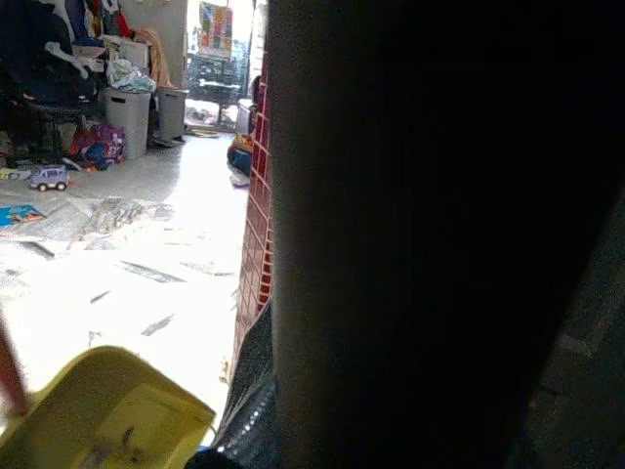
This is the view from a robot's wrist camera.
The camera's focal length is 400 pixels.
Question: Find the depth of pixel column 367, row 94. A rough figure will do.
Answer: 2 inches

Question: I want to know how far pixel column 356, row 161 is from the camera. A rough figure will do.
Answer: 2 inches

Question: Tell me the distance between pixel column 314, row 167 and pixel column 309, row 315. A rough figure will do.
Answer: 1 inch

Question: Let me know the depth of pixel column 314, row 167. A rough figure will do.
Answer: 2 inches

